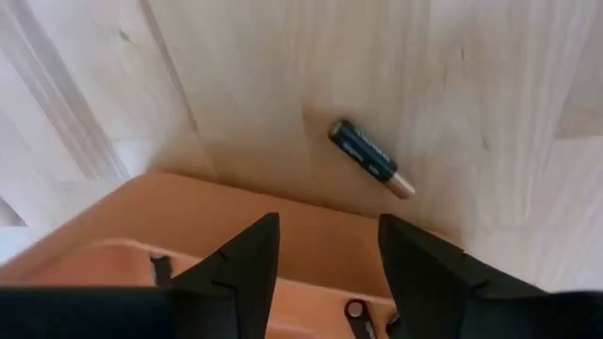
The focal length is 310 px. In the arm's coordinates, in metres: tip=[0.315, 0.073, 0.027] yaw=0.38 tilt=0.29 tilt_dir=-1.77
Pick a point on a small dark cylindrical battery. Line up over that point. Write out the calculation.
Small dark cylindrical battery: pixel (346, 136)
Where the gripper would land: (338, 172)
Gap right in the picture ≈ 0.002 m
Gap up in the picture ≈ 0.022 m
Picture right, in the arm's axes = (cos(yaw), sin(yaw)) = (cos(0.38), sin(0.38)) = (0.929, 0.371)
Picture up, in the arm's axes = (-sin(yaw), cos(yaw)) = (-0.371, 0.929)
Move = gap right * picture right + gap up * picture up = 0.002 * (0.929, 0.371) + 0.022 * (-0.371, 0.929) = (-0.006, 0.021) m
New position = tip + move = (0.315, 0.073) + (-0.006, 0.021) = (0.309, 0.094) m
Length of the move = sqrt((-0.006)^2 + 0.021^2) = 0.022 m
Lined up already (within 0.02 m)? 0.022 >= 0.02, so no
